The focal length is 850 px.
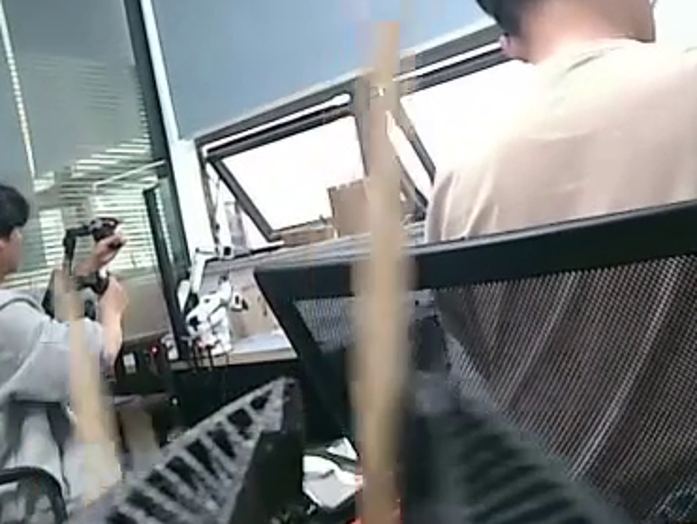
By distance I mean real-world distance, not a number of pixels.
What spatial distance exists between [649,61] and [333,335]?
397 millimetres

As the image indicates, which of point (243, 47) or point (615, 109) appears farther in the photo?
point (243, 47)

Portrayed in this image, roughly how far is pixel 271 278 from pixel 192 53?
9.704 feet

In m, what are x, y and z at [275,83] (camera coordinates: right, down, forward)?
(-0.285, -0.694, 3.310)

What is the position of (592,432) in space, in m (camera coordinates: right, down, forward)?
(0.198, 0.139, 0.693)

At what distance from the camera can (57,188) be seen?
3663mm

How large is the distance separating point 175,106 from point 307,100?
76.1 centimetres

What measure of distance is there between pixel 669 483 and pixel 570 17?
0.499 metres

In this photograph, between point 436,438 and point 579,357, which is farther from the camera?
point 579,357

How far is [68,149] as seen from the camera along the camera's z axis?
3.700m

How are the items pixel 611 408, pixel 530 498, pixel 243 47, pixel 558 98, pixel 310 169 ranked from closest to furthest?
pixel 530 498 → pixel 611 408 → pixel 558 98 → pixel 310 169 → pixel 243 47

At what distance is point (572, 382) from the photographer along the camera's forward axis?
0.695 meters

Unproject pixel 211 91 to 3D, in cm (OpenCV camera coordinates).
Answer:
(-57.1, -71.2, 355.1)

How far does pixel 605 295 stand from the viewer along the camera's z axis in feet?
2.173

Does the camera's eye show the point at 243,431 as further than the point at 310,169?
No

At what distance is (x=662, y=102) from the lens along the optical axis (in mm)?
769

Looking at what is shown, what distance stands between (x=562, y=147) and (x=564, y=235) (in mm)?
193

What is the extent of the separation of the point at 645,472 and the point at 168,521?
65.5 centimetres

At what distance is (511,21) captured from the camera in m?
0.965

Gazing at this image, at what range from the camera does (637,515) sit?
0.698 metres

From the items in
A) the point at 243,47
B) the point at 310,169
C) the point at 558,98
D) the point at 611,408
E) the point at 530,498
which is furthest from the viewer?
the point at 243,47

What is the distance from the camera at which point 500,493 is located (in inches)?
3.93

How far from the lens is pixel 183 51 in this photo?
11.884 feet
